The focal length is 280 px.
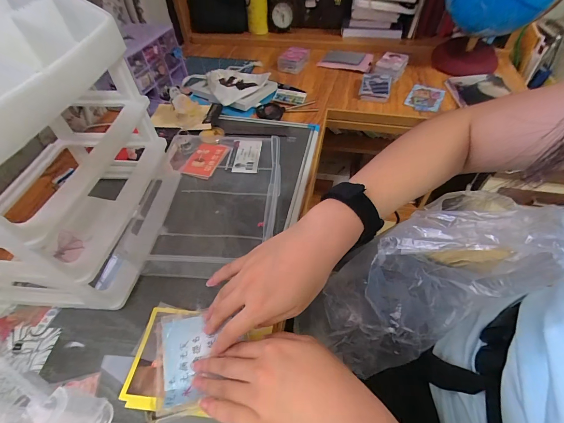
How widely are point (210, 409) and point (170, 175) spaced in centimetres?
34.7

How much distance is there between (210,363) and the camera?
0.870ft

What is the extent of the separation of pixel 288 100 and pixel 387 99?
22.3 centimetres

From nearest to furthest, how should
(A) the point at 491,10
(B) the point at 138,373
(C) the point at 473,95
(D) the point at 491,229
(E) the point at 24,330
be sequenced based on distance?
(D) the point at 491,229 → (B) the point at 138,373 → (E) the point at 24,330 → (A) the point at 491,10 → (C) the point at 473,95

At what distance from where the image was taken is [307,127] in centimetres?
55.3

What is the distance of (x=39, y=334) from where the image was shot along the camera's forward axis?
308 mm

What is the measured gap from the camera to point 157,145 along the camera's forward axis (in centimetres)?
41.4

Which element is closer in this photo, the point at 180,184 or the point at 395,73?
the point at 180,184

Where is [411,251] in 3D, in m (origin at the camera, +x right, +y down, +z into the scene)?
(0.111, 0.034, 0.237)

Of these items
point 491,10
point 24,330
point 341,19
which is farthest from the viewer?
point 341,19

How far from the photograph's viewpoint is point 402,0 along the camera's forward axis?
0.711 meters

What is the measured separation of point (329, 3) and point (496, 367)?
3.083 ft

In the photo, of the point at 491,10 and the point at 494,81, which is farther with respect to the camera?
the point at 494,81

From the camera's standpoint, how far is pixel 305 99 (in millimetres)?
634

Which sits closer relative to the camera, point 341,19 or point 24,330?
point 24,330

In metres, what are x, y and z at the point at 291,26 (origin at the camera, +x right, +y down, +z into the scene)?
(0.029, -0.567, 0.848)

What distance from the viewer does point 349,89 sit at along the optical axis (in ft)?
2.156

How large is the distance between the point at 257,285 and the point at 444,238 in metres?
0.160

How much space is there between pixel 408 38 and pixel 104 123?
2.717 ft

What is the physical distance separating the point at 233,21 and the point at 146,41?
0.379 meters

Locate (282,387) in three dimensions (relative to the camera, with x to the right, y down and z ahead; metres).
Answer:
(0.001, 0.136, 0.213)

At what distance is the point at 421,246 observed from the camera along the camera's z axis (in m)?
0.232

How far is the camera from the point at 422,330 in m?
0.285
